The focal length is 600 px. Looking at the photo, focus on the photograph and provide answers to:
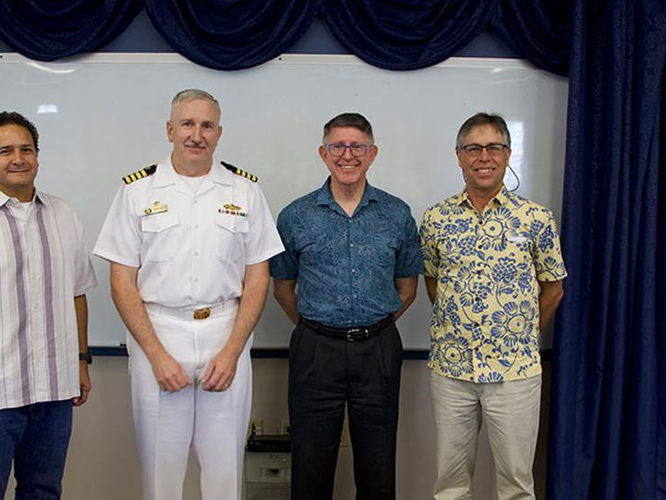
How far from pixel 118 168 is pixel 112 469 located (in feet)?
4.40

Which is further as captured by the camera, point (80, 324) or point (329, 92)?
point (329, 92)

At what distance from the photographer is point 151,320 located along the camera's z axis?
2009 millimetres

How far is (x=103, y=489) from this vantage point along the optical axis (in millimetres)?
2658

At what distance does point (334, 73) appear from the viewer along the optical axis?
2.53 metres

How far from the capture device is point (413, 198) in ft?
8.58

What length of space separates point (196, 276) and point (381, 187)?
978 mm

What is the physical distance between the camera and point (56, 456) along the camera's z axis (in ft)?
6.51

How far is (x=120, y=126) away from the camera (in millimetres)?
2498

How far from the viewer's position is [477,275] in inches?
82.7

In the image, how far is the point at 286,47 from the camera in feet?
8.02

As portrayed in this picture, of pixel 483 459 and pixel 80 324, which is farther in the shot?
pixel 483 459

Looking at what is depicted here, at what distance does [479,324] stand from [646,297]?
2.45ft

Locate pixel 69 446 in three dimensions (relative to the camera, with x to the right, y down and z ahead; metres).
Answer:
(-1.19, 0.89, 2.65)

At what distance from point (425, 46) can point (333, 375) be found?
1.39 metres

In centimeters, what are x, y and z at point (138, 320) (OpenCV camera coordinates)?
(-64, 23, 196)

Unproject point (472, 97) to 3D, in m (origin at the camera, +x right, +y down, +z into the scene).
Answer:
(0.59, -0.64, 2.58)

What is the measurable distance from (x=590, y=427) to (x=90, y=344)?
2116 mm

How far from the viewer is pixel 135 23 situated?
246 centimetres

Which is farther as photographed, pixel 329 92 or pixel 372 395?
pixel 329 92

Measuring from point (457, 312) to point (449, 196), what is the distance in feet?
2.19
